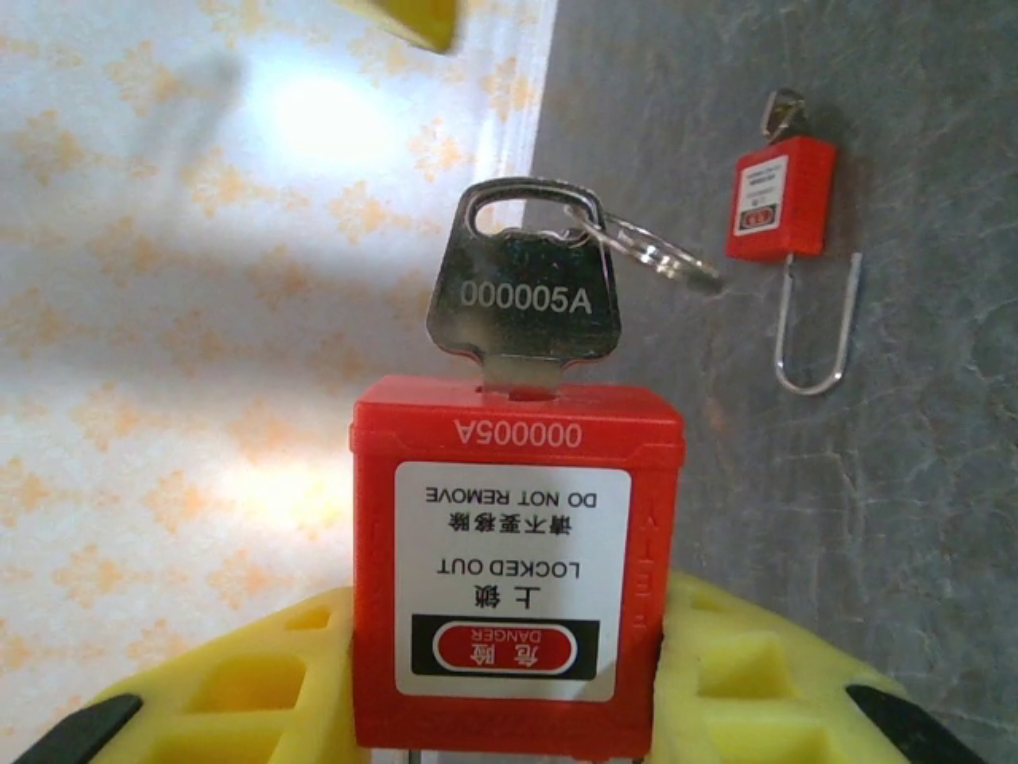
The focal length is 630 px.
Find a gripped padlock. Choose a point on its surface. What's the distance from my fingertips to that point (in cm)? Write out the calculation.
Where the fingertips would meet: pixel (509, 615), depth ~ 9.4 cm
Gripped padlock: pixel (517, 433), depth ~ 7.1 cm
Ahead = object depth - fingertip depth = 7.1 - 9.4 = -2.3 cm
Right of the fingertips ~ 0.1 cm
Down from the fingertips ~ -2.9 cm
Distance = sqrt(ahead**2 + right**2 + down**2) = sqrt((-2.3)**2 + 0.1**2 + (-2.9)**2) = 3.7 cm
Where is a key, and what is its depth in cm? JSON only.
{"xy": [522, 295], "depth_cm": 7.8}
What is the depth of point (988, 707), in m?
0.179
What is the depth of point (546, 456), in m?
0.071
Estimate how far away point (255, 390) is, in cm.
57.1
